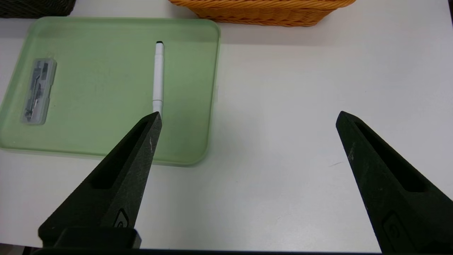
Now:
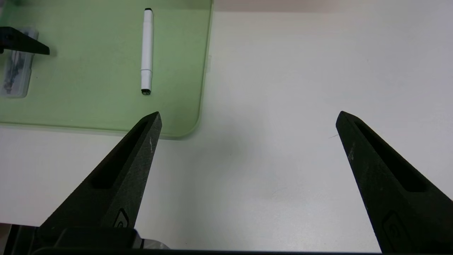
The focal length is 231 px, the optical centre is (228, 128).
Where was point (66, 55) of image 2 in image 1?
[82, 84]
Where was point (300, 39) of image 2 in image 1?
[302, 71]
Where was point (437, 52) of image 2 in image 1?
[431, 85]
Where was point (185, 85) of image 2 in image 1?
[194, 115]
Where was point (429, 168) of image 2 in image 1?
hidden
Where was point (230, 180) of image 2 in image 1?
[237, 206]
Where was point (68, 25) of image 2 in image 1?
[85, 56]
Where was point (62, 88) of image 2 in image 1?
[78, 116]
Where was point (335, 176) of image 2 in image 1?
[336, 204]
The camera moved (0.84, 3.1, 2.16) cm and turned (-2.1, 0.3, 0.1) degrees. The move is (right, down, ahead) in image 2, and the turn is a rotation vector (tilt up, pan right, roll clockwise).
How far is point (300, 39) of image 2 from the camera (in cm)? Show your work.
In image 1: (302, 71)
Lens distortion: small
With the camera's turn undone = (302, 71) rotated by (2.1, -0.3, -0.1) degrees = (301, 62)
Disparity in y = 62 - 39 = 23 px
Pixels from centre = 62 - 128 = -66 px
Depth = (focal length · move down - pixels from centre · move ahead) / disparity = (231 · 3.1 - (-66) · 2.16) / 23 = (716.1 - (-142.56)) / 23 = 858.66 / 23 = 37.3 cm
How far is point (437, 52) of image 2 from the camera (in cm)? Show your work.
In image 1: (431, 85)
Lens distortion: small
With the camera's turn undone = (431, 85) rotated by (2.1, -0.3, -0.1) degrees = (430, 76)
Disparity in y = 76 - 52 = 24 px
Pixels from centre = 76 - 128 = -52 px
Depth = (focal length · move down - pixels from centre · move ahead) / disparity = (231 · 3.1 - (-52) · 2.16) / 24 = (716.1 - (-112.32)) / 24 = 828.42 / 24 = 34.5 cm
